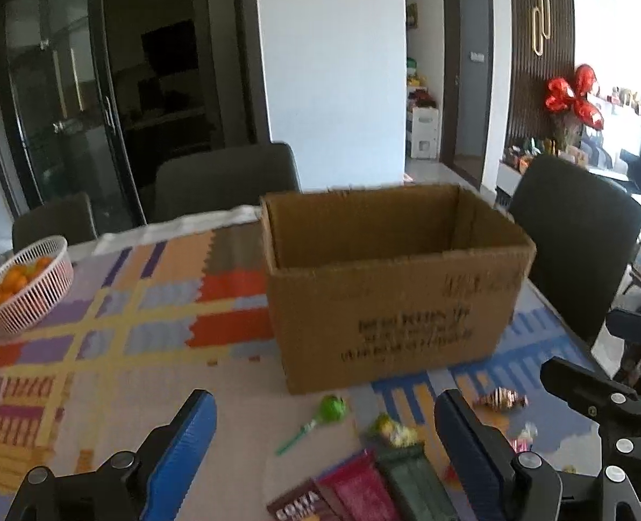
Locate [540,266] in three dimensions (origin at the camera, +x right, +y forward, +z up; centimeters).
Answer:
(56.2, 71.3, 0.2)

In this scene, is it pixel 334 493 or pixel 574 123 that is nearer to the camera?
pixel 334 493

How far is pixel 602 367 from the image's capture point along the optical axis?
0.944 ft

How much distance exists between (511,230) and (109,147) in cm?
172.2

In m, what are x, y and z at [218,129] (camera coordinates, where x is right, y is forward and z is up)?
(-0.516, 1.552, 0.685)

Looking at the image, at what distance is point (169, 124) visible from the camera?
2948 mm

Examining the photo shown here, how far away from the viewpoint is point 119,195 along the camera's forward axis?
150.2cm

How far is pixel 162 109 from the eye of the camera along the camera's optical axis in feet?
10.059

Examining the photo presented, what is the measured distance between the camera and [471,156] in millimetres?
3331

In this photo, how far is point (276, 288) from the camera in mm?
232

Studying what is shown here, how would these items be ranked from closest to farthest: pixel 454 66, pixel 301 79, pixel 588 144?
pixel 301 79, pixel 588 144, pixel 454 66

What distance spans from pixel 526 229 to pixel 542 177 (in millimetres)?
149

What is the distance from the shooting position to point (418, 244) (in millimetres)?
398

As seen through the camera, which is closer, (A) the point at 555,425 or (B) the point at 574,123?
(A) the point at 555,425

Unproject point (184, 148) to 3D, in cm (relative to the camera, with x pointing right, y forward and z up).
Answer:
(-139.4, 309.1, 119.2)

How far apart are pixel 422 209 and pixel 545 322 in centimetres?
23.0

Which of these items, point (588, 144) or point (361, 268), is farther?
point (588, 144)

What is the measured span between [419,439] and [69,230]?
0.927 metres

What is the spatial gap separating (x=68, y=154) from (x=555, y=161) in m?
2.067

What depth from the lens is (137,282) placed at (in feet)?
1.672

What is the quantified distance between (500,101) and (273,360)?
2.676 meters

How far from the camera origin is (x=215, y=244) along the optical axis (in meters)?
0.590

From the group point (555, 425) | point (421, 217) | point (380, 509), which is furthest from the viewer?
point (421, 217)
